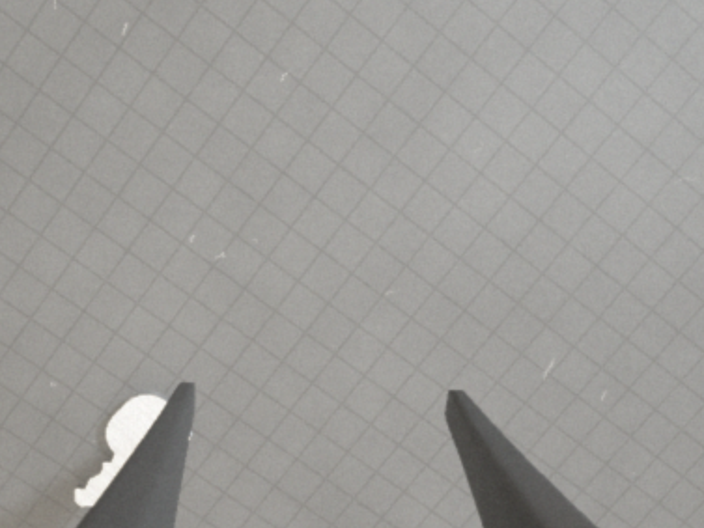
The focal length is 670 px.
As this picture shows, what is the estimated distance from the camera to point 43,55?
0.16 meters

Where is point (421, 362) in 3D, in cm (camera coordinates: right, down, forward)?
(1.8, 2.7, 18.6)

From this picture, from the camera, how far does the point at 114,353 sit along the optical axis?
0.17 metres

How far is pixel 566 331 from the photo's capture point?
189 mm

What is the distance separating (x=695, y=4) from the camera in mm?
178

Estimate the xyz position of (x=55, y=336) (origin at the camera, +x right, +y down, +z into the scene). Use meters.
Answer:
(-0.080, 0.020, 0.172)

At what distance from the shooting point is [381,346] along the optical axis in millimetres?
184

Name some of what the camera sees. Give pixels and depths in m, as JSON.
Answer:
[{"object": "key", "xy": [124, 439], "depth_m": 0.176}]

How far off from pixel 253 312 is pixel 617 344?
10.0 cm

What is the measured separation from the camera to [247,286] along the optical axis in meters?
0.18

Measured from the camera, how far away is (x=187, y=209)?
170 millimetres

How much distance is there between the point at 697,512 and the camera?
205 mm
